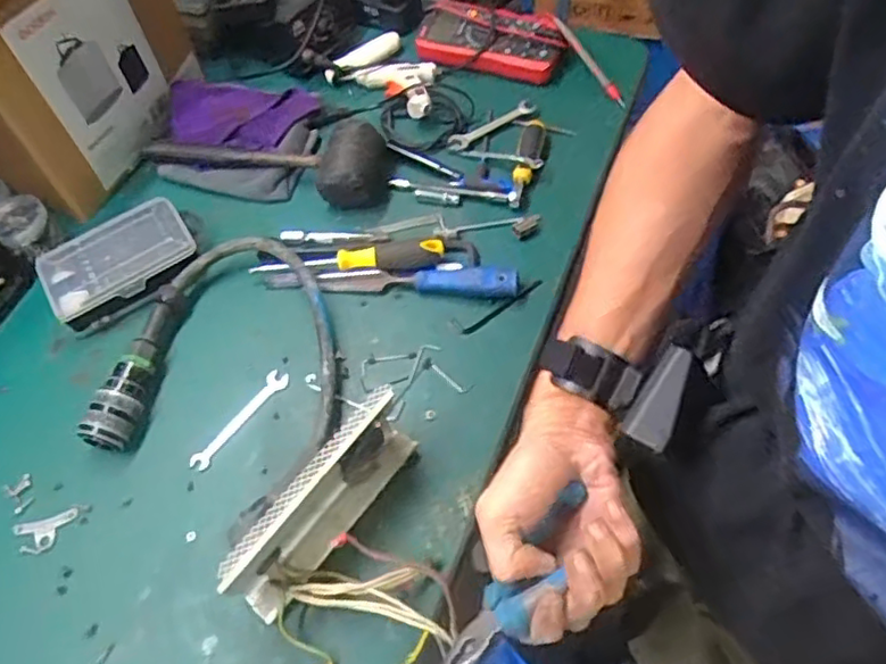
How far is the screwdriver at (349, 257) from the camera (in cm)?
75.5
